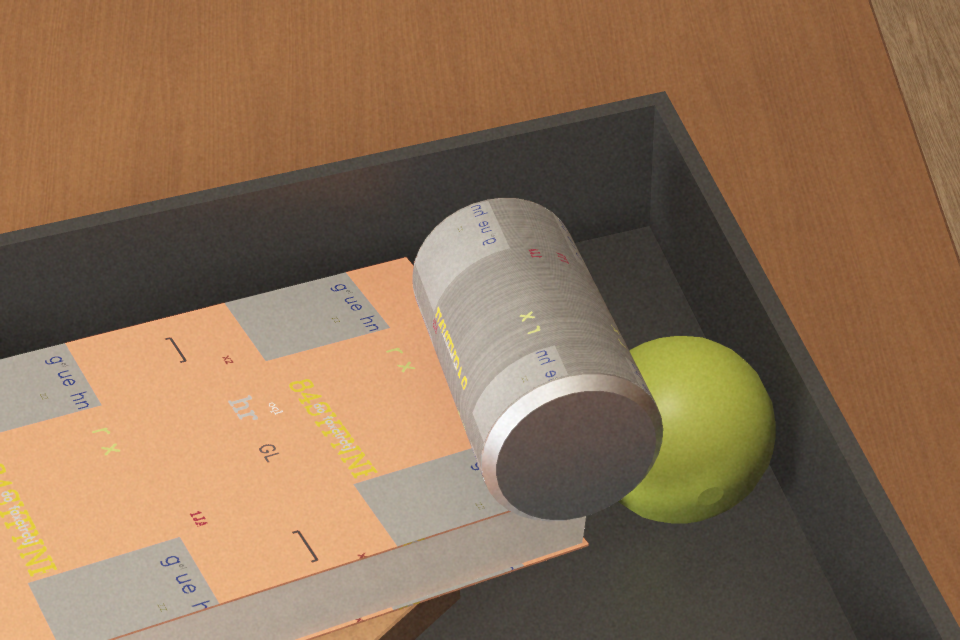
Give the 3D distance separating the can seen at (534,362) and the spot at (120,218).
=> around 21.5 centimetres
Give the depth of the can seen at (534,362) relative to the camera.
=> around 66.4 centimetres
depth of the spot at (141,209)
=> around 79.2 centimetres
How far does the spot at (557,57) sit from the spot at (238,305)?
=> around 26.2 centimetres
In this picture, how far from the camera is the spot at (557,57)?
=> around 96.8 centimetres
